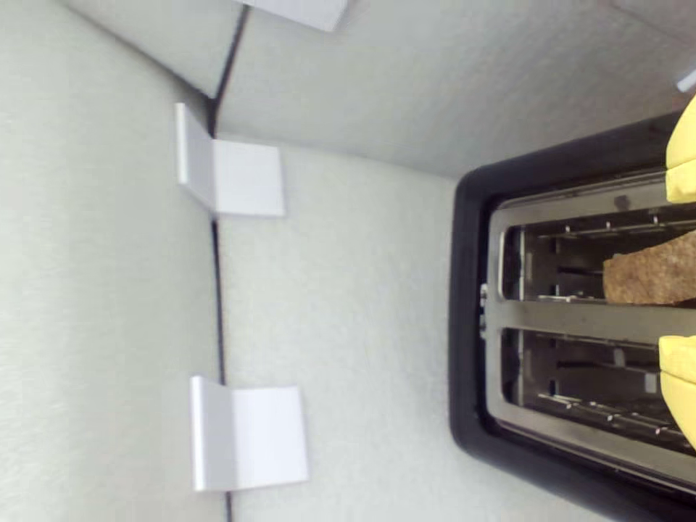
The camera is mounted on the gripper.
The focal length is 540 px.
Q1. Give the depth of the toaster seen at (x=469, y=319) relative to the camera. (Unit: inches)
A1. About 15.5 in.

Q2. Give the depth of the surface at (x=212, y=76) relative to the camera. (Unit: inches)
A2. About 17.8 in.

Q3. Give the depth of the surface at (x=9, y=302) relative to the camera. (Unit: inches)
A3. About 11.4 in.

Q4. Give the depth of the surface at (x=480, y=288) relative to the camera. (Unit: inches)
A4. About 15.4 in.

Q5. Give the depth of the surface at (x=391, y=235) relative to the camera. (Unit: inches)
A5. About 20.7 in.

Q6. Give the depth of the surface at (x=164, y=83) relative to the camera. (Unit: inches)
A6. About 17.5 in.

